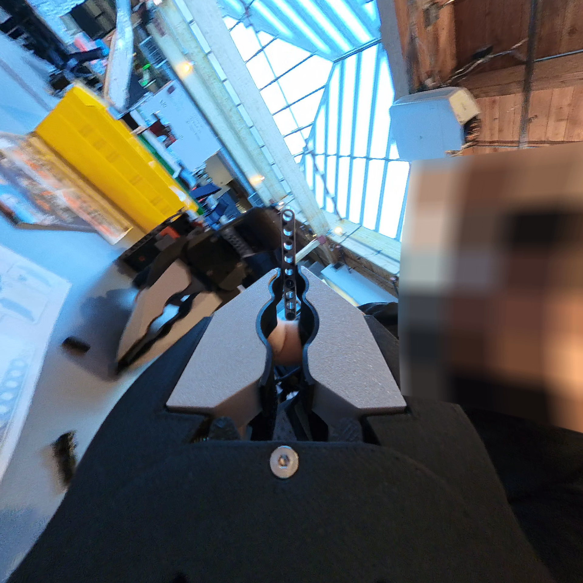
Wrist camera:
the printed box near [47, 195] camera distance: 285 mm
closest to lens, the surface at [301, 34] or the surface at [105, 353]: the surface at [105, 353]
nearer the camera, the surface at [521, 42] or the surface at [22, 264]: the surface at [22, 264]
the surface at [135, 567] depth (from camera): 38 mm
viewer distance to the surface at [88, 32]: 4675 mm
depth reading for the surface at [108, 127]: 411 mm
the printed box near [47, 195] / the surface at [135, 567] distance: 391 mm
